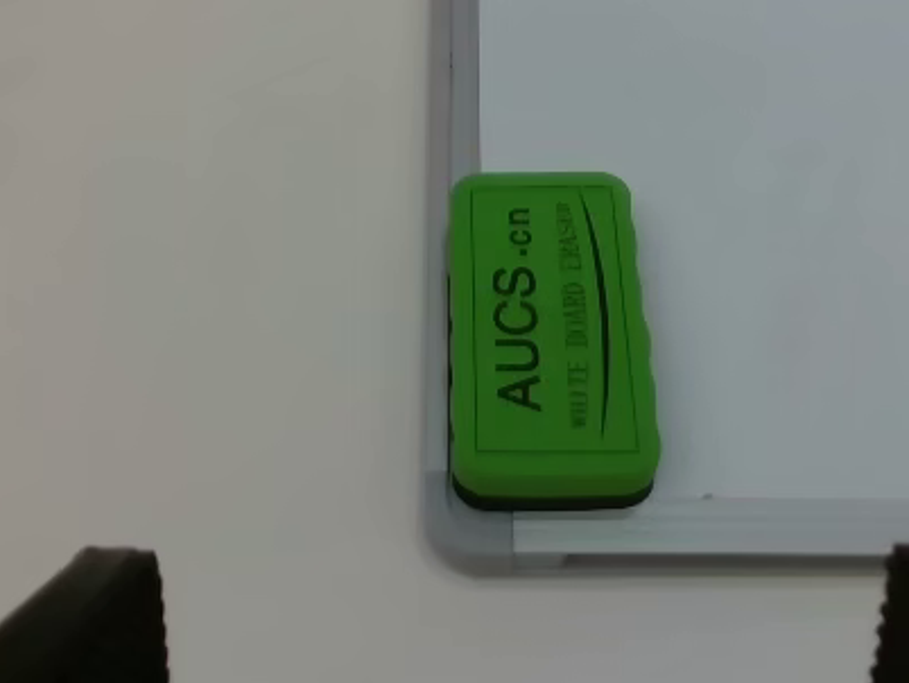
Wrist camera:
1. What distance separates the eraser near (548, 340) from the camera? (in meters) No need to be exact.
0.38 m
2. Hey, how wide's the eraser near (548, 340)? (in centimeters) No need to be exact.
5 cm
